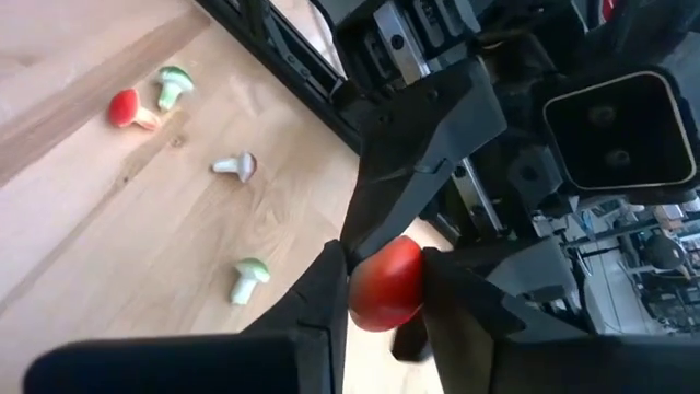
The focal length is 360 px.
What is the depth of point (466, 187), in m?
0.160
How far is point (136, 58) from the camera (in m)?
0.295
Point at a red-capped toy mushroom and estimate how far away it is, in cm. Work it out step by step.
Location: (127, 113)
Opposite edges: (134, 122), (136, 90)
Size in the image = √((136 − 134)² + (122 − 90)²) = 32 px
Actual size ≈ 2.4 cm
Distance from the camera = focal length × actual size / size in the image = 360 × 2.4 / 32 = 27.0 cm
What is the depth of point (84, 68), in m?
0.264
